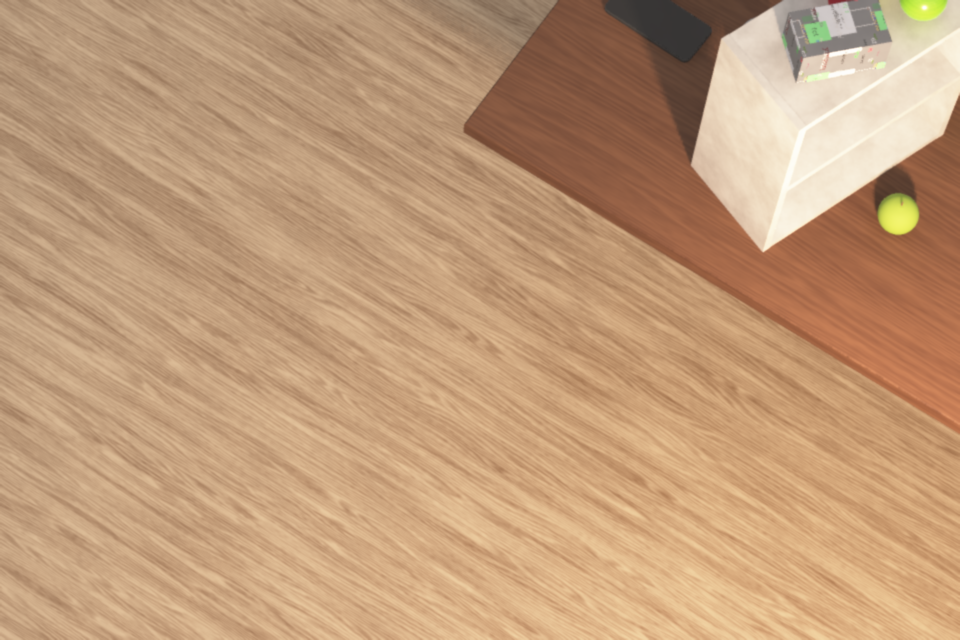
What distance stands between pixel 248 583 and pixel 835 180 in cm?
121.8

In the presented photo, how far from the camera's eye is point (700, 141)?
14.850 feet

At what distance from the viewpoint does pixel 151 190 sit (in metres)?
5.375

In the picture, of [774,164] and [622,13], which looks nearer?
[774,164]

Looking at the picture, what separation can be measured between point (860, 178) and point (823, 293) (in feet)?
0.640

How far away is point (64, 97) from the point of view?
214.25 inches

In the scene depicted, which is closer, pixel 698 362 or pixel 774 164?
pixel 774 164

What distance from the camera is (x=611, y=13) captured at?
470.1 centimetres

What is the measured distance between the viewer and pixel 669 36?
184.58 inches

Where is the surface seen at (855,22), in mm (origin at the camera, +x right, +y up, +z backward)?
(511, 405, -4201)

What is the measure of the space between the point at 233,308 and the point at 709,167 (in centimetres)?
108.0

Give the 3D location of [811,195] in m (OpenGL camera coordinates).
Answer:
(0.493, 0.185, -4.583)

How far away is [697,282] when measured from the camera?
535.2cm

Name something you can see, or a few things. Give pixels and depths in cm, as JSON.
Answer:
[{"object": "box", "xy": [836, 40], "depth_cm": 418.7}]

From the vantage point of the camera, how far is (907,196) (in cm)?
455.0

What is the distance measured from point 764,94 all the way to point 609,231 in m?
1.167

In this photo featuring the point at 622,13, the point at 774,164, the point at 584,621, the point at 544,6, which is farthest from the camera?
the point at 544,6

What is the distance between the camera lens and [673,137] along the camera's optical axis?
4.626 m
